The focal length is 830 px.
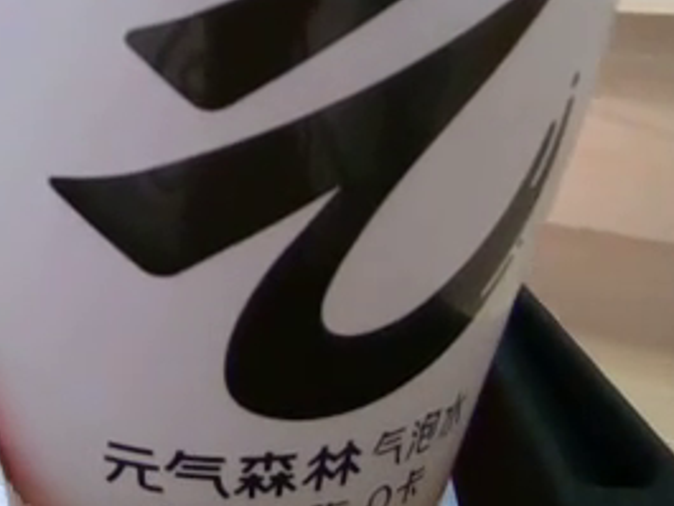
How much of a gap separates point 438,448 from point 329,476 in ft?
0.047

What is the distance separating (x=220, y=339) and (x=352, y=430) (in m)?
0.017

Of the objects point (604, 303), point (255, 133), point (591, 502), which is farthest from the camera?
point (604, 303)

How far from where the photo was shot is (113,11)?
0.175 ft

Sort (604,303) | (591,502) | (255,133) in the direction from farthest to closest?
(604,303), (591,502), (255,133)

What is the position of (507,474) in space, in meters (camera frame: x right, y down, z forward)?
(0.017, 0.024, 0.094)

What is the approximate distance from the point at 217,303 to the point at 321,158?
0.014 meters

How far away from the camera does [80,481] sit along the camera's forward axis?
7.8 centimetres

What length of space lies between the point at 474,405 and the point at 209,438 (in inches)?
1.30

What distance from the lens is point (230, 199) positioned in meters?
0.062

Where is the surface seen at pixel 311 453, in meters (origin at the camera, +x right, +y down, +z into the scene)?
(-0.003, 0.019, 0.078)

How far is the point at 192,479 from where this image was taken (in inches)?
3.02

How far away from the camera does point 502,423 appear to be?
0.096m

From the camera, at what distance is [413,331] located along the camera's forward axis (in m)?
0.076

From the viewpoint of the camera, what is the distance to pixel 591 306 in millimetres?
519

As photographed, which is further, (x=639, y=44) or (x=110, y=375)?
(x=639, y=44)

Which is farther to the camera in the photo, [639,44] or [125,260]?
[639,44]

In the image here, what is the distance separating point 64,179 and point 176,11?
1.5 cm

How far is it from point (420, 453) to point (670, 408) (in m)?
0.384

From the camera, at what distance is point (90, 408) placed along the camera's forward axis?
0.239ft

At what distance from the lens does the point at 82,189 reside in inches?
2.38

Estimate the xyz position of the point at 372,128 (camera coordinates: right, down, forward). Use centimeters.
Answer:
(0.2, -0.9, 6.2)
